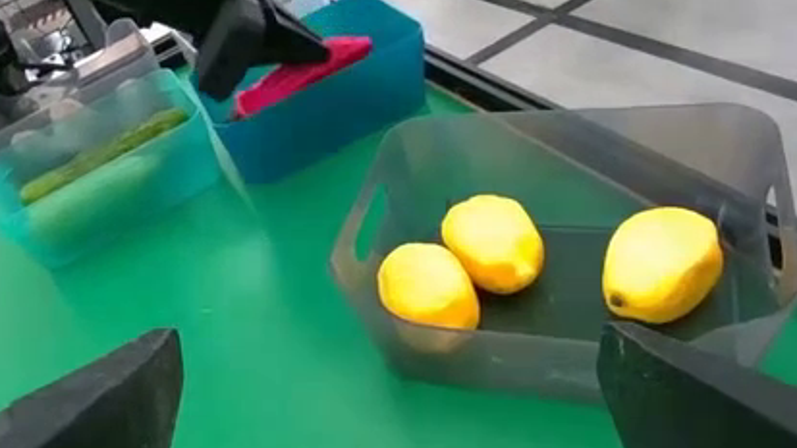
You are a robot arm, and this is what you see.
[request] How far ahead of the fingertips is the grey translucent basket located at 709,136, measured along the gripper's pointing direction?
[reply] ~22.5 cm
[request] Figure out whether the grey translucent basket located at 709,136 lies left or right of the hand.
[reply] right
